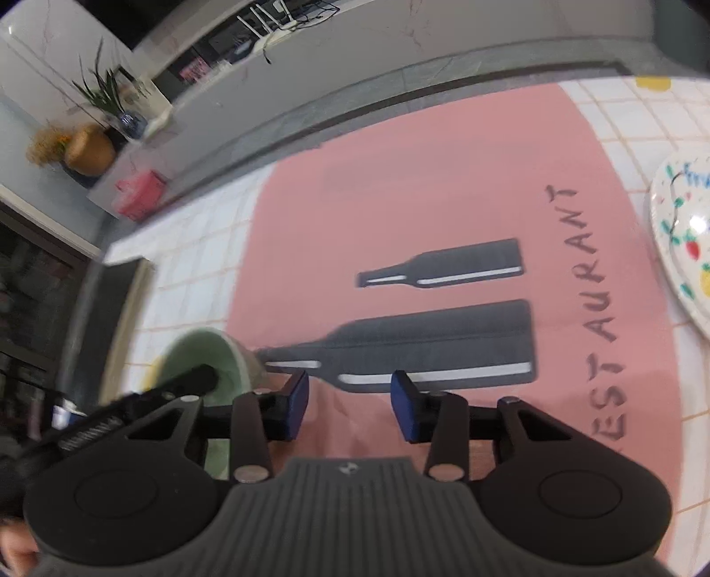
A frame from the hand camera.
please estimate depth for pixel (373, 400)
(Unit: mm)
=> Maybe 170 mm.
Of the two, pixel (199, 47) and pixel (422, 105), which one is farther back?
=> pixel (199, 47)
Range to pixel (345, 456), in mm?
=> Looks like 164 mm.
